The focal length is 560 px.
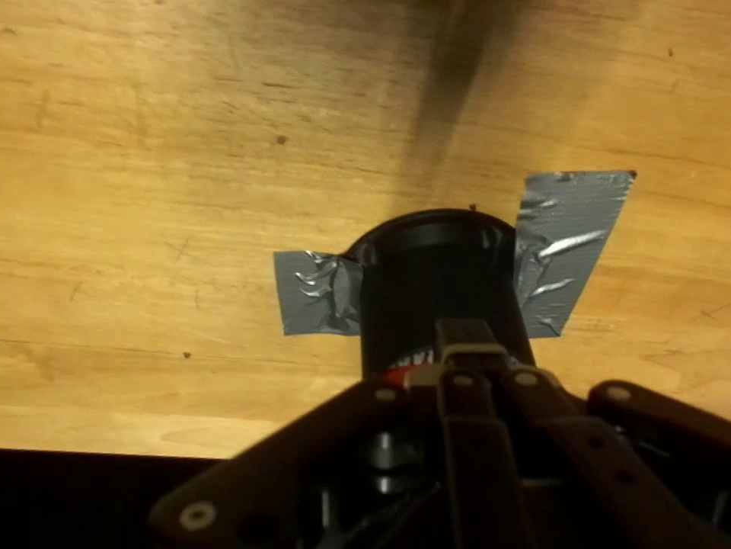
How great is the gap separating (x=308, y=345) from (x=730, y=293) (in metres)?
0.247

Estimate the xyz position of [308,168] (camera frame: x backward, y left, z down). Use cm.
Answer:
(-24.5, 2.5, -4.7)

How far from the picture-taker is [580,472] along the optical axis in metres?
0.090

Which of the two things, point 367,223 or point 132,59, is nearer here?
point 132,59

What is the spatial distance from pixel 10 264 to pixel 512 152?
0.249 meters

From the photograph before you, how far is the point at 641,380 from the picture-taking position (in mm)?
390

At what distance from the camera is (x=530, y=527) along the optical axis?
0.247 feet

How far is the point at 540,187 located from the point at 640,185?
0.047 meters

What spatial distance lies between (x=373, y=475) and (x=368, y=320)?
137 mm

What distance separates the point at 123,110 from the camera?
0.218 metres

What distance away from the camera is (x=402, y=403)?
12.1 centimetres

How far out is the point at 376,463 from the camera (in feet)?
0.398

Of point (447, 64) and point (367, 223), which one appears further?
point (367, 223)

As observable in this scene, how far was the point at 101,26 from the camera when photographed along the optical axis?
7.65 inches

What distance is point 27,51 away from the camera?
199 millimetres

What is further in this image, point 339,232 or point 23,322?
point 23,322

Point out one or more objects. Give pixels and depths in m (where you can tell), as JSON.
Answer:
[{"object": "cup", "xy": [442, 282], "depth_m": 0.247}, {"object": "rubber band", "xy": [475, 349]}]

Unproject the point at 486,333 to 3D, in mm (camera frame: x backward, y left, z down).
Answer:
(-157, -34, 17)
